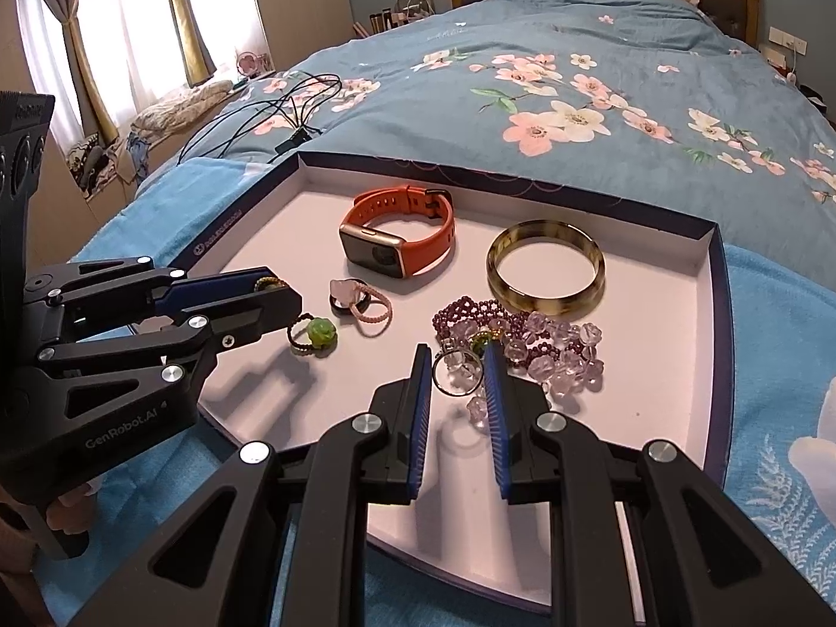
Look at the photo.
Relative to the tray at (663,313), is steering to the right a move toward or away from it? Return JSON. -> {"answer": "toward"}
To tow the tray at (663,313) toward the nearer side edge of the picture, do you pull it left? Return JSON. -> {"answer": "no"}
